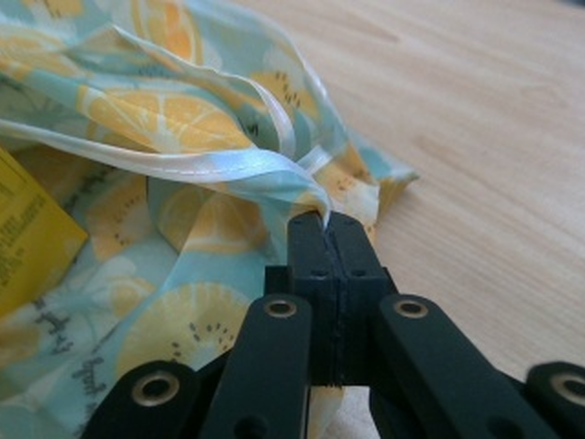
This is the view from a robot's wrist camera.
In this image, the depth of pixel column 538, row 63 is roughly 19 centimeters.
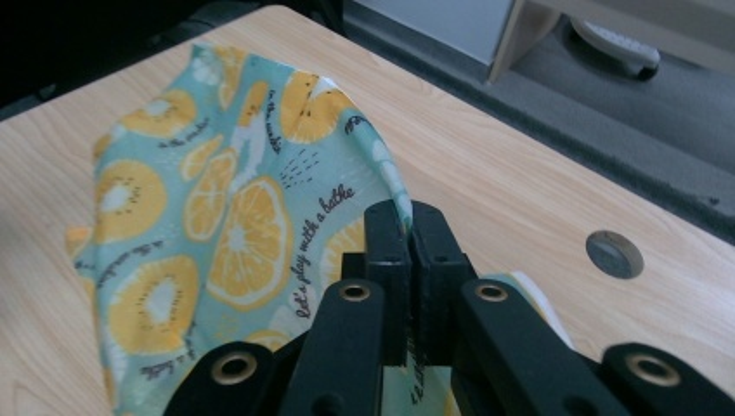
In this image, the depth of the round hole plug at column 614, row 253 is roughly 33 centimeters.
